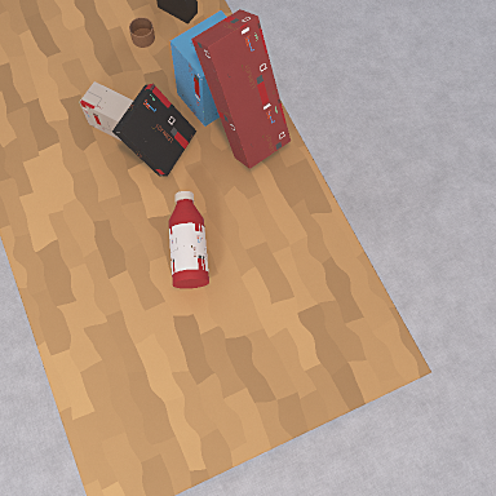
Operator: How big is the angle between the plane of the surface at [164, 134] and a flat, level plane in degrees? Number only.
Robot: 48
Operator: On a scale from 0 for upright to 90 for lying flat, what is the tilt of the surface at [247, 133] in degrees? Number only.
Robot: 29
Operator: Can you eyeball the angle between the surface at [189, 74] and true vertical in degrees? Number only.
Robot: 1
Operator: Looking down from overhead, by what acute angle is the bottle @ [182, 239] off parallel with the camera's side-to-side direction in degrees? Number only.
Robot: 84
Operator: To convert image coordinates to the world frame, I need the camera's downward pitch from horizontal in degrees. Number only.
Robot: 71
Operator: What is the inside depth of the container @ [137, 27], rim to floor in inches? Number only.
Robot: 1
